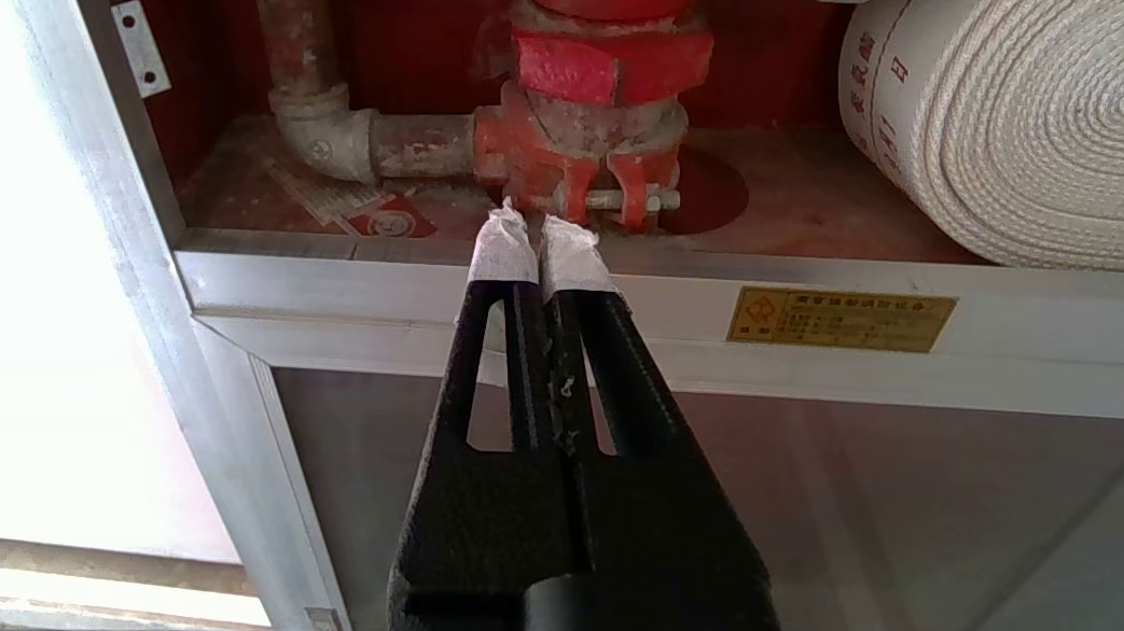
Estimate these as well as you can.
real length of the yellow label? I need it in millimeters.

It's 93 millimeters long.

